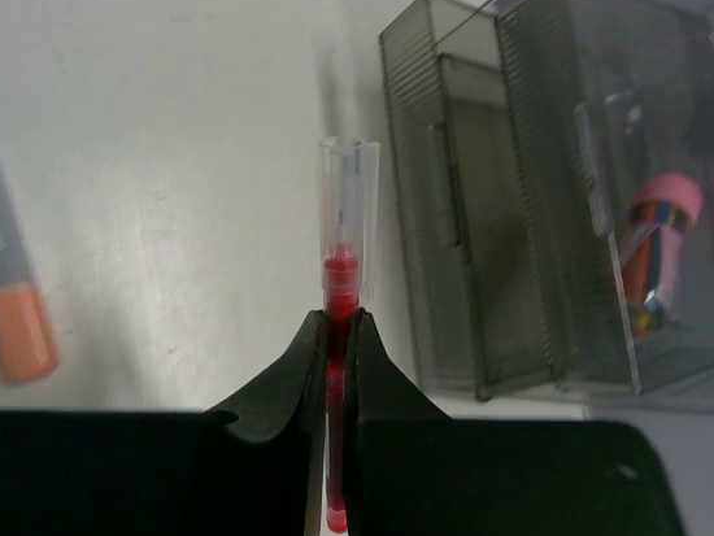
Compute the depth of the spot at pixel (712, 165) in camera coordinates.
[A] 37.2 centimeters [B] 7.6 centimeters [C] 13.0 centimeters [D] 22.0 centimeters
A

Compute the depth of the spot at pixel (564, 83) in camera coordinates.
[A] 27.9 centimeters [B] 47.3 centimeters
A

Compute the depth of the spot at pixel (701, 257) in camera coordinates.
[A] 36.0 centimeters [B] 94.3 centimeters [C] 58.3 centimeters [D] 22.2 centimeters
A

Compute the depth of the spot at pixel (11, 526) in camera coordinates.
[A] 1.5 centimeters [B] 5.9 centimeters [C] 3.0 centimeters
C

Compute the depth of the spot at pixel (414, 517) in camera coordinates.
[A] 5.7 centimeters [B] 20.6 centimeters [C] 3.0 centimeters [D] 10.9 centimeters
C

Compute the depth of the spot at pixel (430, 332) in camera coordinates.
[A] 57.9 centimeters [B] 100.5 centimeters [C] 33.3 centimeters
C

